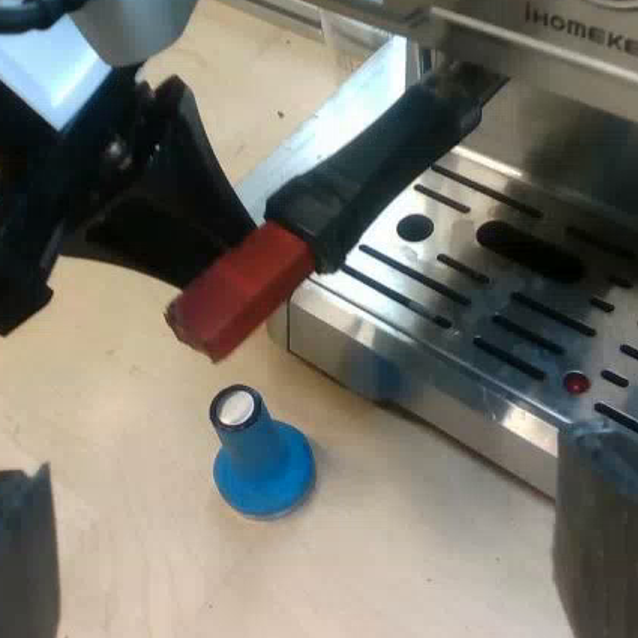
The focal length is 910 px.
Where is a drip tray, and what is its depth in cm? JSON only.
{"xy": [496, 308], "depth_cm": 43.0}
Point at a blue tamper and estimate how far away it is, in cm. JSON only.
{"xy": [264, 458], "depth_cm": 42.9}
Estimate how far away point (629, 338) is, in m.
0.407
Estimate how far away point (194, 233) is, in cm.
29.4
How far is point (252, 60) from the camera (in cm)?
66.8
